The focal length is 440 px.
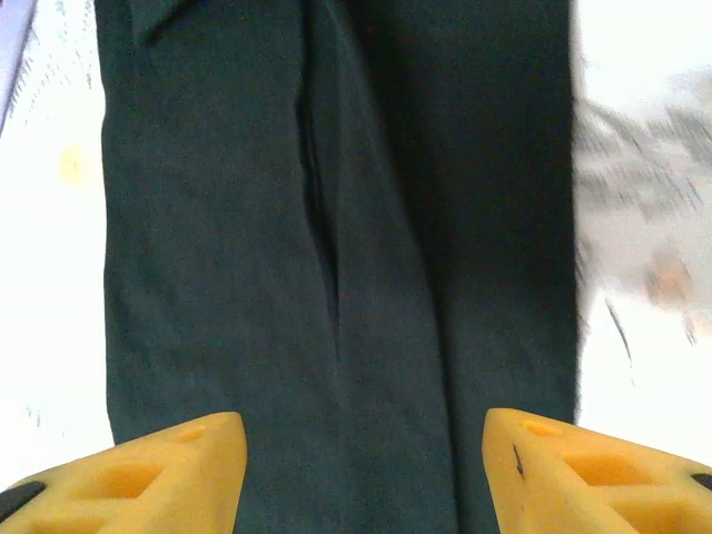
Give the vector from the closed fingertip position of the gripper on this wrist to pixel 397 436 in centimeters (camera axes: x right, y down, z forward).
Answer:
(1.4, 3.1, 7.6)

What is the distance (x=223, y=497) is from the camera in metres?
0.080

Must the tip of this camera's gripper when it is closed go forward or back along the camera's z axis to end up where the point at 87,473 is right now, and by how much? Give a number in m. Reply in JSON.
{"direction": "back", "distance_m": 0.028}

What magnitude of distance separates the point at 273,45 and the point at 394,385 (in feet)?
0.527

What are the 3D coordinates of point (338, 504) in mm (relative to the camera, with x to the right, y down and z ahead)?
(-8, 98, 177)

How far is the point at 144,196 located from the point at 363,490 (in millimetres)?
185

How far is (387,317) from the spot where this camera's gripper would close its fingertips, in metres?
0.082

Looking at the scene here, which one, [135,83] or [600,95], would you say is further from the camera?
[135,83]

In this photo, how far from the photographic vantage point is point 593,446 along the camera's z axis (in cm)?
7.2

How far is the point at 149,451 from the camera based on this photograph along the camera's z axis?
7.2 cm

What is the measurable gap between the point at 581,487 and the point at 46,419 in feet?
1.018

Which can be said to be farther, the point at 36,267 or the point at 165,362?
the point at 36,267

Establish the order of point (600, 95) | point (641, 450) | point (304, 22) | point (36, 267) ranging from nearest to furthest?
point (641, 450) < point (600, 95) < point (304, 22) < point (36, 267)

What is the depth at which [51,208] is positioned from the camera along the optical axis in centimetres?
26.8

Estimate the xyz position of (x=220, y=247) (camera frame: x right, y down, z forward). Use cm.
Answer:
(-6.7, -0.9, 21.2)

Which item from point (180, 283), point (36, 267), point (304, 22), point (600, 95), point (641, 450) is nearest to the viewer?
point (641, 450)

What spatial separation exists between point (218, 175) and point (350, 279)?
0.090 metres

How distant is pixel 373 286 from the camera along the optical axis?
0.176 m

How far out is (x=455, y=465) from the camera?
0.161 m

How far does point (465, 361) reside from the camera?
0.529ft

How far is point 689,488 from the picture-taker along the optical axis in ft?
0.195

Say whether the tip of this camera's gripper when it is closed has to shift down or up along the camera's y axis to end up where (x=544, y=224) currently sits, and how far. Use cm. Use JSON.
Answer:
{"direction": "up", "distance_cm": 5.0}

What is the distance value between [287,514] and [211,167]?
16.5cm

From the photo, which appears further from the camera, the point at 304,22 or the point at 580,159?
the point at 304,22

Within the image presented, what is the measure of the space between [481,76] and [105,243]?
0.714 ft

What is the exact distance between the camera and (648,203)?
0.141 metres

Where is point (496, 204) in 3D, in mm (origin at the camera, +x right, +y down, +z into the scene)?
(49, -22, 156)
